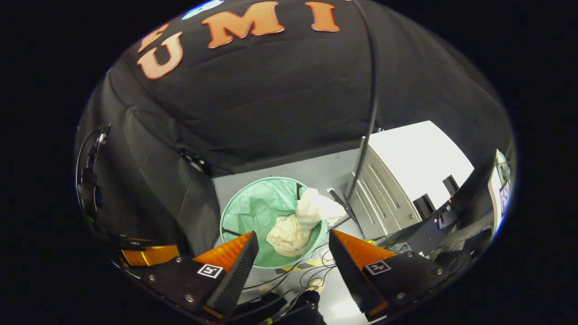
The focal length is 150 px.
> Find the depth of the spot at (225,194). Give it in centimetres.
116.0
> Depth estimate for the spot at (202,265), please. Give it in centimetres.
6.0
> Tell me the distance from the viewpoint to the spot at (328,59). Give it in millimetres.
641
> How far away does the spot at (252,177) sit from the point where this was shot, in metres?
1.227
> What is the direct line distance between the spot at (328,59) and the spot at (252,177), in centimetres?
115.4
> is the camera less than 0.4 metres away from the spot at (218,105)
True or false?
False
